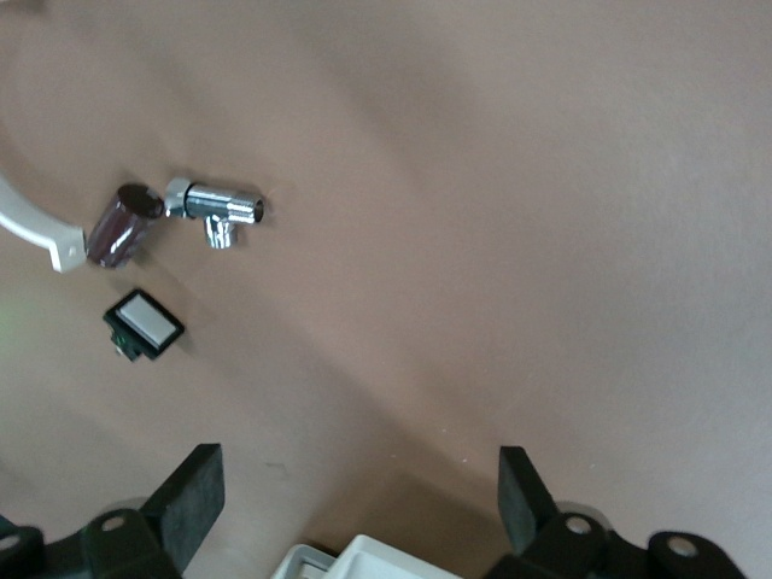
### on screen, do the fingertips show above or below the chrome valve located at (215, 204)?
below

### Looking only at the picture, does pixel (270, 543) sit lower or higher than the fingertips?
lower

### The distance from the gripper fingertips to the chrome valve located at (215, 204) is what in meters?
0.193

